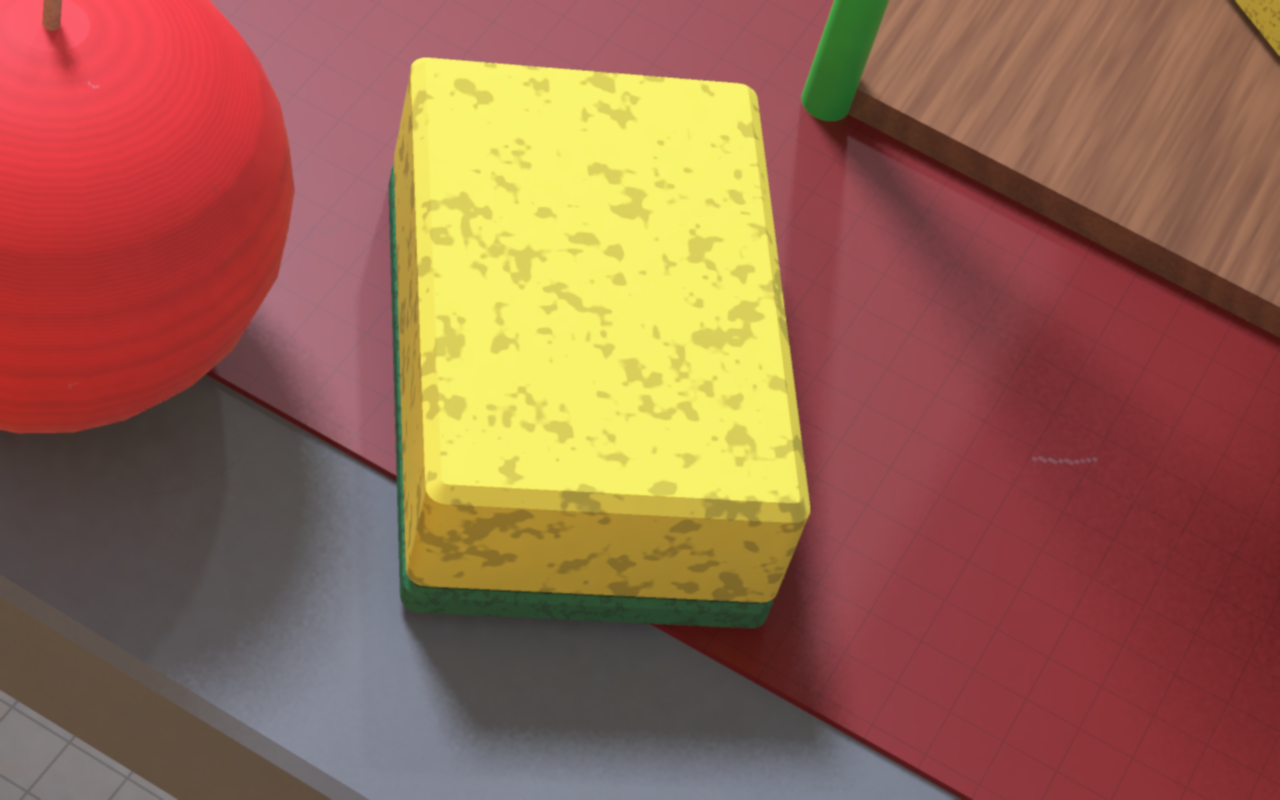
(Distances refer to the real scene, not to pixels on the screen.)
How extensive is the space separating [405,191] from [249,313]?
0.148ft

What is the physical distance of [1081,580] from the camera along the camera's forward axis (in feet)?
1.54

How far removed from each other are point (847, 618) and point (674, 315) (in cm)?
5.4

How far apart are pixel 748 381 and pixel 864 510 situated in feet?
0.13

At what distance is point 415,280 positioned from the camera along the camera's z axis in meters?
0.45

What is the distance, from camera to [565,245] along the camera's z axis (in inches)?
17.70

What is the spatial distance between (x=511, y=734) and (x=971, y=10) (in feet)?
0.56

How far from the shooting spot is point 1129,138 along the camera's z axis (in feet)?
1.71

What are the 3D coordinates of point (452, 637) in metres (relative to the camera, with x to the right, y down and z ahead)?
(-0.027, 0.035, 0.442)

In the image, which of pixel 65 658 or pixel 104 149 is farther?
pixel 65 658

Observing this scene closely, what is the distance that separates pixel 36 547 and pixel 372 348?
63 mm

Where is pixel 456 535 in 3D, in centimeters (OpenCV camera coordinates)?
(-2.6, 1.9, 42.5)

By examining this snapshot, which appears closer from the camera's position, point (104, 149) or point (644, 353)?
point (104, 149)

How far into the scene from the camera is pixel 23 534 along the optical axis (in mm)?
438

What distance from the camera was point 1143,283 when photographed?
51.0 cm

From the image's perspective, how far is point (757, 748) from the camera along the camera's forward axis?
0.44 m

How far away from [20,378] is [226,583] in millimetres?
48

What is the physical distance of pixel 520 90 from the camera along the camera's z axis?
46.7 cm

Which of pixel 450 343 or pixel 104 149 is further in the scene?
pixel 450 343

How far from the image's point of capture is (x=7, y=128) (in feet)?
1.31

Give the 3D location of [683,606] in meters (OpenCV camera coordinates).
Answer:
(0.006, 0.030, 0.445)
